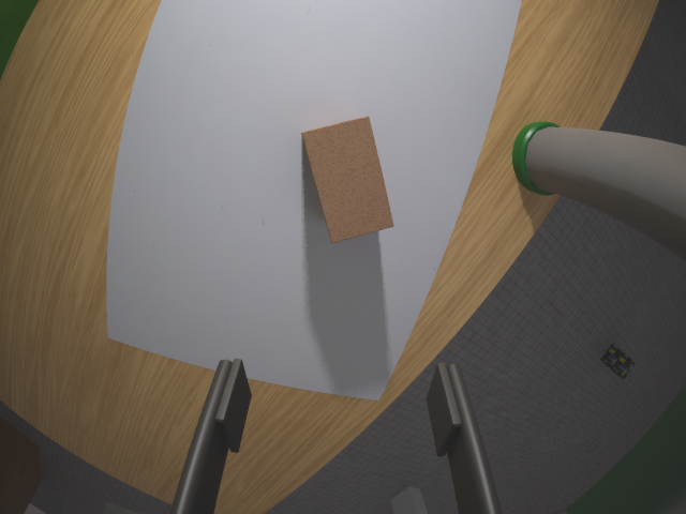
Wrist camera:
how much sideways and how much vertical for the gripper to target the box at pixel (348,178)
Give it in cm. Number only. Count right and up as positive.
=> [0.4, 0.1]
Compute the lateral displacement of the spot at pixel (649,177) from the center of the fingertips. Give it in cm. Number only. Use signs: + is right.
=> 21.1
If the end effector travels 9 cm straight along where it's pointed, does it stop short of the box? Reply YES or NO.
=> YES
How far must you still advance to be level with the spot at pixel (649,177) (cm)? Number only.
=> 10.4
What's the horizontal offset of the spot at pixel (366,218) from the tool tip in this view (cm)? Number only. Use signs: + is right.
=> 1.9
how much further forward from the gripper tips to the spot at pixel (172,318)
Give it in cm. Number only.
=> 22.0
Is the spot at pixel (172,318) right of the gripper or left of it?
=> left
